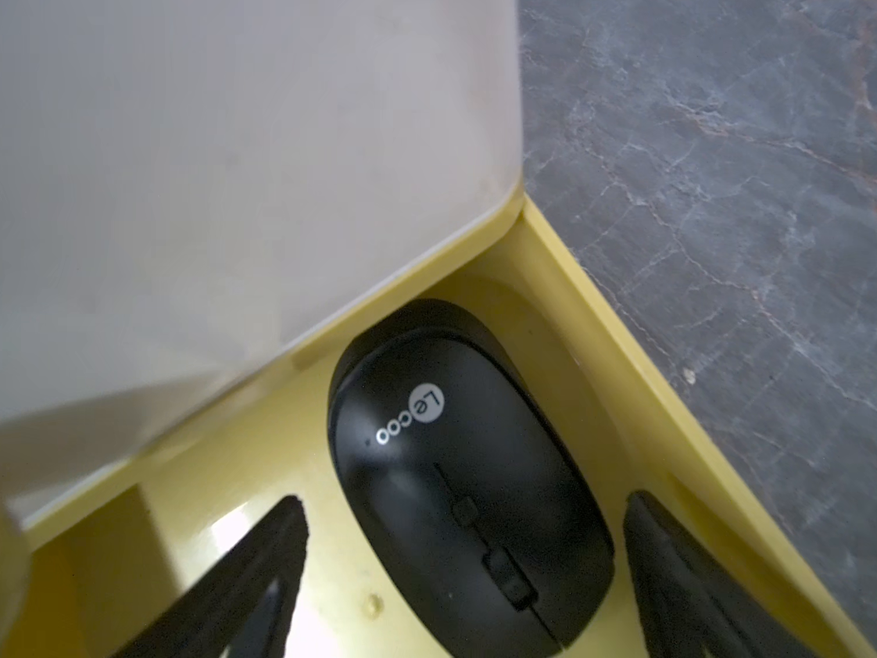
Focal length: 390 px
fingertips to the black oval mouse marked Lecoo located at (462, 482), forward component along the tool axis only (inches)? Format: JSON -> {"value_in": 0.2}
